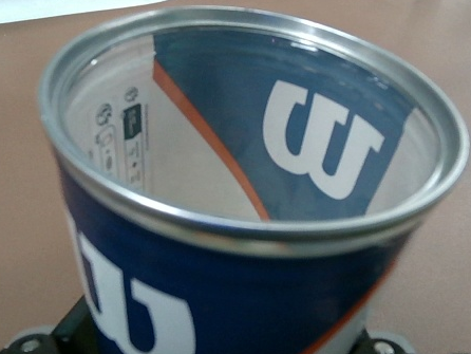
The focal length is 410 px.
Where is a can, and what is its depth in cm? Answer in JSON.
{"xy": [255, 159], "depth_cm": 15.5}
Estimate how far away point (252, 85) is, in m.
0.143
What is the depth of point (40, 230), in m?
0.288
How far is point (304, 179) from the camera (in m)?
0.149
